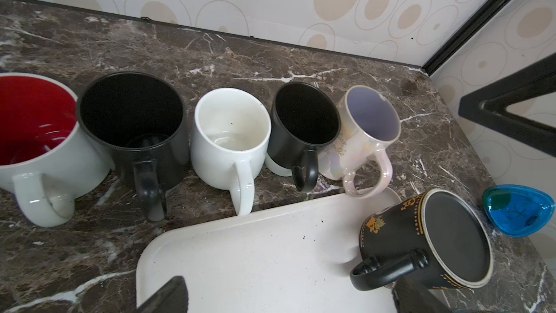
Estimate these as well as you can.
Input: I need to know whether the purple-lined mug at pixel (374,113) is less than 0.43 meters from the hand's fingertips.
Output: yes
Input: Is the small black mug at pixel (304,116) less than 0.6 meters from where the fingers end?
Output: yes
